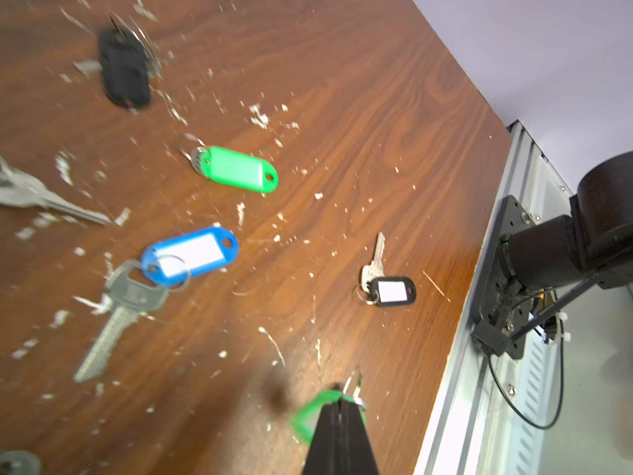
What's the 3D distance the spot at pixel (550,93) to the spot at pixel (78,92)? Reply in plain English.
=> Looks like 59.1 cm.
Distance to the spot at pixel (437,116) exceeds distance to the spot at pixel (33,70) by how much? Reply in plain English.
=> Around 20.4 cm, I think.
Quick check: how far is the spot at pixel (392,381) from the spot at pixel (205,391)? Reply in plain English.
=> That's roughly 12.7 cm.
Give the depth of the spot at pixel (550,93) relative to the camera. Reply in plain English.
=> The spot at pixel (550,93) sits about 42.6 cm away.
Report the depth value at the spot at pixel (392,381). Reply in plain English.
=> Its depth is about 18.7 cm.
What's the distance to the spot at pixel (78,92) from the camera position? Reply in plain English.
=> Maybe 15.8 cm.
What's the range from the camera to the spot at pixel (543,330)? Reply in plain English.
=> Around 28.9 cm.
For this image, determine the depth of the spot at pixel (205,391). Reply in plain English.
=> Roughly 13.4 cm from the viewpoint.
